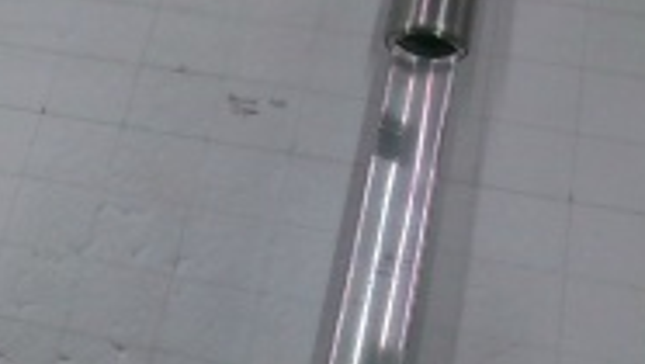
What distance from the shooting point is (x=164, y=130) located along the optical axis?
0.205 metres

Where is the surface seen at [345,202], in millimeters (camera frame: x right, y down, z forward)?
(5, 6, 198)

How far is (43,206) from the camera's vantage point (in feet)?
0.641

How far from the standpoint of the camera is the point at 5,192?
19.7 cm

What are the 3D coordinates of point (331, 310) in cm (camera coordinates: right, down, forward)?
(0.2, 3.2, 18.7)

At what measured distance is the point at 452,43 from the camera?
19.9cm

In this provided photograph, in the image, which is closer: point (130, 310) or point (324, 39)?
point (130, 310)

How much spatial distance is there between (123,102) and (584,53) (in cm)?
12.7

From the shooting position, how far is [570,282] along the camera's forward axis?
0.628 feet

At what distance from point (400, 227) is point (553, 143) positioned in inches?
1.83

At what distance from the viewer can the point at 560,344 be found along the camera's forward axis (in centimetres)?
18.5

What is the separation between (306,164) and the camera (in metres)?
0.202

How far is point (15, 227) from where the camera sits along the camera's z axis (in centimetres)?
19.3

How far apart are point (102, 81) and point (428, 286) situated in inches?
4.17

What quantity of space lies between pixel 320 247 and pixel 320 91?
0.045 metres

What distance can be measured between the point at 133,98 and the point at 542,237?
115 millimetres

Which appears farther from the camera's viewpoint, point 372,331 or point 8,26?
point 8,26

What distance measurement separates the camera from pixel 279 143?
20.5 centimetres

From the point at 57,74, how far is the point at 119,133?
0.028m

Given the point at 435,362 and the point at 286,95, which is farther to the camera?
the point at 286,95

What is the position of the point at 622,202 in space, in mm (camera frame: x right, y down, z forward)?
(75, 6, 201)
